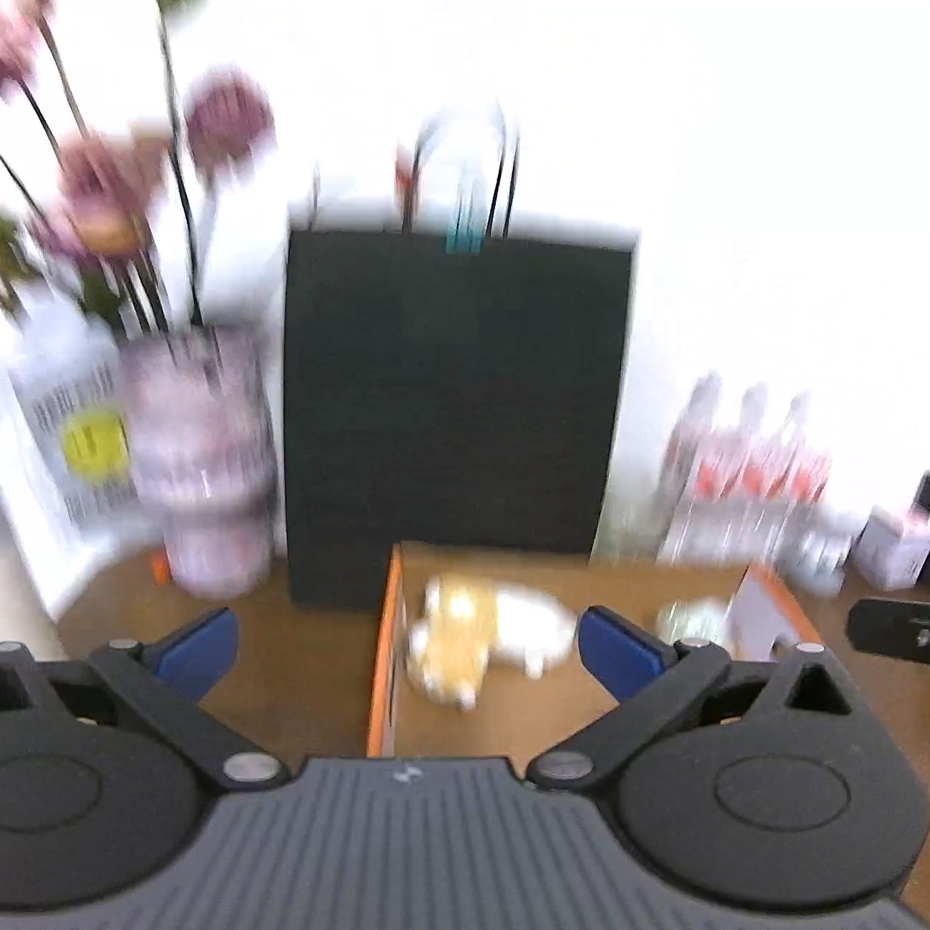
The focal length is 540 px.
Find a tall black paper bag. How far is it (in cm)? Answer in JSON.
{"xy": [449, 401], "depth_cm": 38.8}
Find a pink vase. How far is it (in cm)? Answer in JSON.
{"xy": [199, 458], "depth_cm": 40.2}
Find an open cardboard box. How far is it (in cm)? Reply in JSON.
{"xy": [381, 680], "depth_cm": 29.9}
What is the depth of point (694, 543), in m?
0.50
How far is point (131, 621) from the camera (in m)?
0.43
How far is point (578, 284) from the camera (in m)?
0.34
